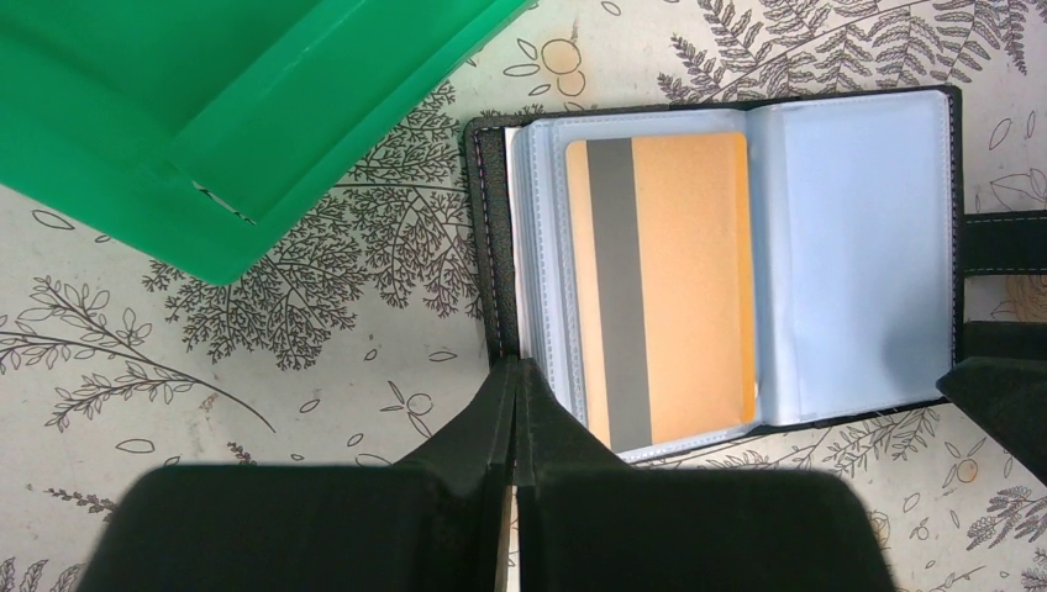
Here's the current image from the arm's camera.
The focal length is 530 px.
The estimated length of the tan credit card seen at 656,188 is 8.4 cm.
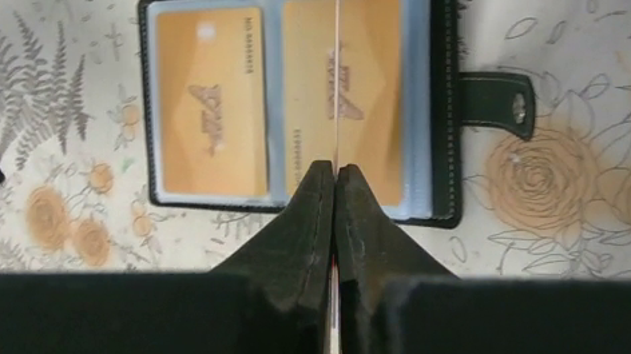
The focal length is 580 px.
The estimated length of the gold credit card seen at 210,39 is 8.5 cm.
